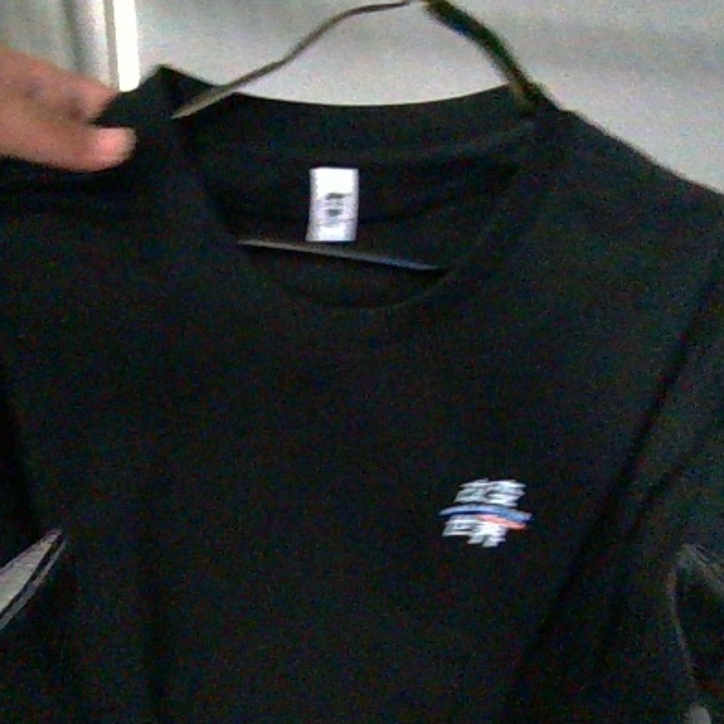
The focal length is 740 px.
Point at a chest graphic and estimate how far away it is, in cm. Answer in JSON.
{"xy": [493, 511], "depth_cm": 34.4}
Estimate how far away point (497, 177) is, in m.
0.30
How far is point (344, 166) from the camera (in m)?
0.30
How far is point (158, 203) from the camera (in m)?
0.29
